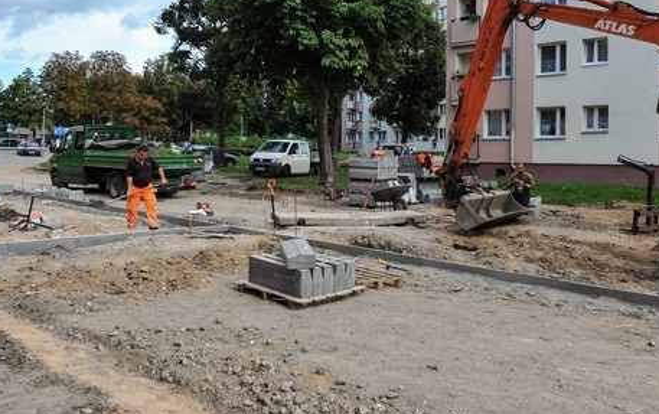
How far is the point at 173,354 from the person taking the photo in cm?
593

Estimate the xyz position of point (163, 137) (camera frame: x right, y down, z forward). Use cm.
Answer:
(-1529, -637, 6314)

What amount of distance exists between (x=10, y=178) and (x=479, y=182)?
2188cm

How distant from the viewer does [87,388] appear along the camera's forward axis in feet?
16.5

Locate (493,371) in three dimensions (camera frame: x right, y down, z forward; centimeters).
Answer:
(138, 138, 554)

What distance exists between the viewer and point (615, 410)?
4672 mm

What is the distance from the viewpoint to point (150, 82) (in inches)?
2192

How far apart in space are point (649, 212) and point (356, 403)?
1120 centimetres

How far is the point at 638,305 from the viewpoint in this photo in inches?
316

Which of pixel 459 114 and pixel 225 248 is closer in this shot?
pixel 225 248

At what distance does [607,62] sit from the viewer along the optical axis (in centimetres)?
2594

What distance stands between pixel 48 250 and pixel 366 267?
16.5ft

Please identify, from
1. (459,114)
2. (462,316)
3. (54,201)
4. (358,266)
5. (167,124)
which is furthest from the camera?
(167,124)

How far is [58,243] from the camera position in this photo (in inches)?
429

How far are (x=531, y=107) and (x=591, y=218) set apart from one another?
42.9 feet

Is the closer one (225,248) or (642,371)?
(642,371)

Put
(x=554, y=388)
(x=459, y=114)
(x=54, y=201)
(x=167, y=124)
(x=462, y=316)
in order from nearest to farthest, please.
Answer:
(x=554, y=388) → (x=462, y=316) → (x=459, y=114) → (x=54, y=201) → (x=167, y=124)

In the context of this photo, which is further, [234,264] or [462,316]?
[234,264]

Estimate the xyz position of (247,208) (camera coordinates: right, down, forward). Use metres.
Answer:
(-2.26, 0.05, 18.70)

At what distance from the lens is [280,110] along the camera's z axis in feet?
238

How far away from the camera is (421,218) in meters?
14.9

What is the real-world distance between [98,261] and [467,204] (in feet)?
23.0

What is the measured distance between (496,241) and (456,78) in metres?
20.5
